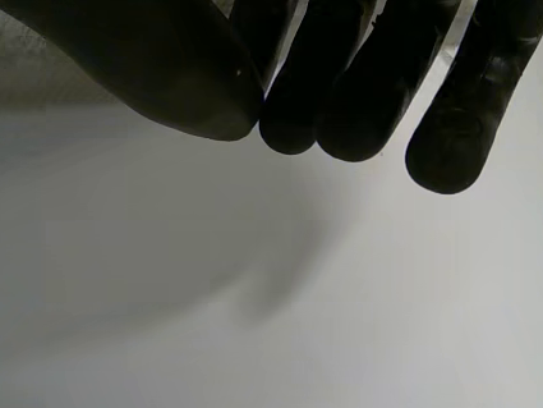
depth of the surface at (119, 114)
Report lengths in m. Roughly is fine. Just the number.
0.16

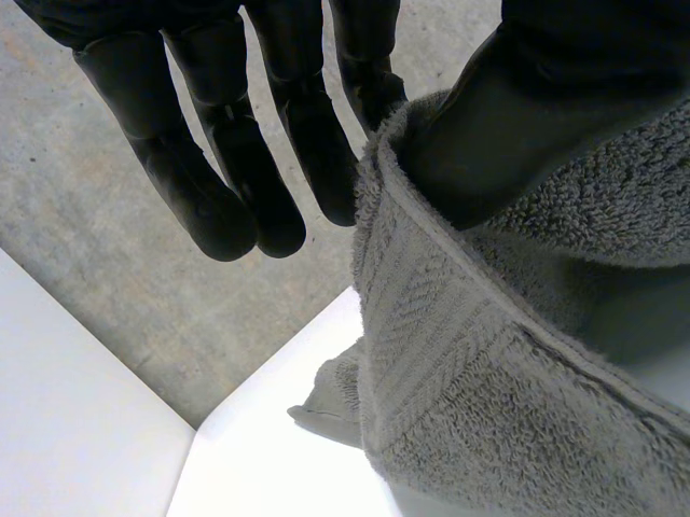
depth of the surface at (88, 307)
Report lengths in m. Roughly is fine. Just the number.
0.66

